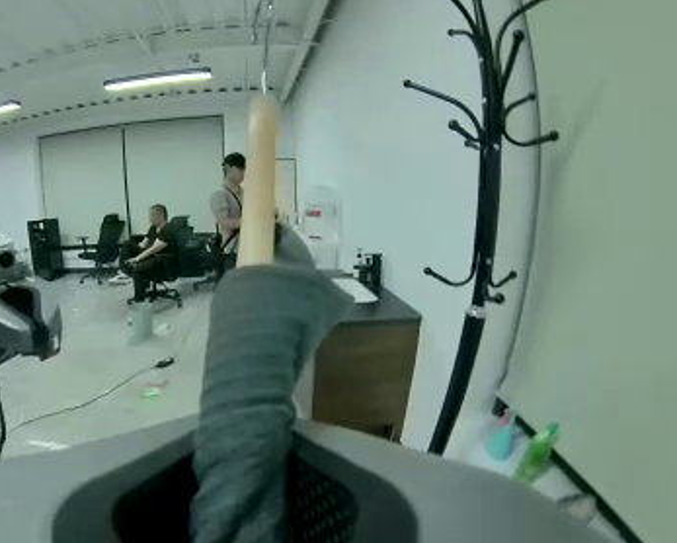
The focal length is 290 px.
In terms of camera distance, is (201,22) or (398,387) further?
(201,22)

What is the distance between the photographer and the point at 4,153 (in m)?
2.613

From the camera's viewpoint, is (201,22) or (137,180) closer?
(201,22)

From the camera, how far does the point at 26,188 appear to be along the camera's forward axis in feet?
9.614

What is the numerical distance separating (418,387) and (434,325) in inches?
12.05

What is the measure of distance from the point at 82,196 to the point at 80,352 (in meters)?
3.191

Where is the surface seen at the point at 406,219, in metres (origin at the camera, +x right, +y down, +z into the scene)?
(0.340, -0.250, 1.485)

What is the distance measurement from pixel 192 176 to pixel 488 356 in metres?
4.409

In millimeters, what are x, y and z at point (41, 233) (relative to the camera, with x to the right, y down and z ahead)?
(-4722, -602, 3168)

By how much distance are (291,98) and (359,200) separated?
117.21 inches

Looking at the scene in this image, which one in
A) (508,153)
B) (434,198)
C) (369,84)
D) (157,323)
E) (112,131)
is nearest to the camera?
(508,153)

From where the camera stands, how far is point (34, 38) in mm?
1282

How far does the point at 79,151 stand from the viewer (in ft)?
10.586

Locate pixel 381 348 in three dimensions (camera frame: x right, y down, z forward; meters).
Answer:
(0.187, 0.323, 1.271)

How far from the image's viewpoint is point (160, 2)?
1573 mm

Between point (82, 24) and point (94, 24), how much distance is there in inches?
4.40

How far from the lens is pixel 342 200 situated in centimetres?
240.5

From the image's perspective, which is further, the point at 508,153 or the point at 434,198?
the point at 434,198

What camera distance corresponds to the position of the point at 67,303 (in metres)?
2.585

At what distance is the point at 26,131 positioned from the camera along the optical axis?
2.719 metres

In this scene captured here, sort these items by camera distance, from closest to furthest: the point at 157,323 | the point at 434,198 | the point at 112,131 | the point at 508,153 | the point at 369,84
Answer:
the point at 508,153
the point at 434,198
the point at 369,84
the point at 157,323
the point at 112,131

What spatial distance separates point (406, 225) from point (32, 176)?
5.531 metres

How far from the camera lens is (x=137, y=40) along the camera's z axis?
1.959m
